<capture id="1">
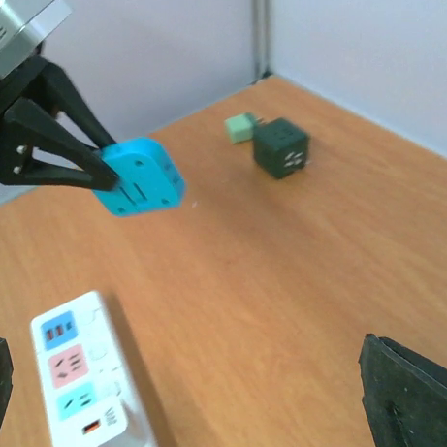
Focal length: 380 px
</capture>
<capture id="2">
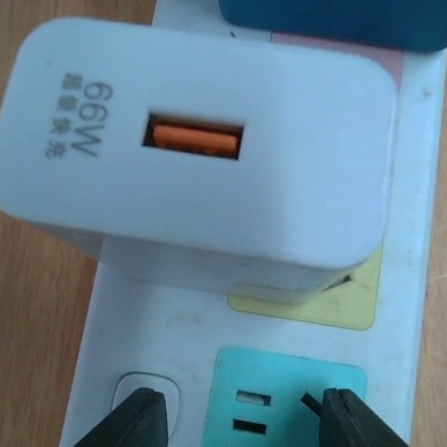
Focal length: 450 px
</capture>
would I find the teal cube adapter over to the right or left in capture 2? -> right
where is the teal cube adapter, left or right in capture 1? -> left
